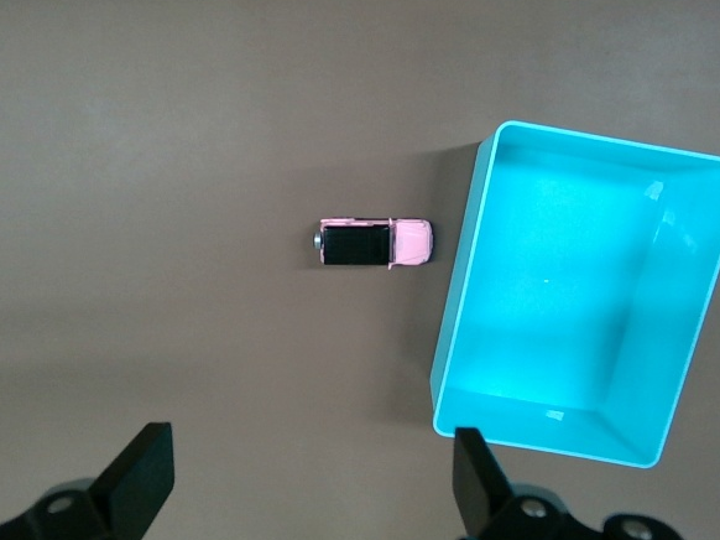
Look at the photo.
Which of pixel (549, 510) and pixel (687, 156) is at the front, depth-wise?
Pixel (549, 510).
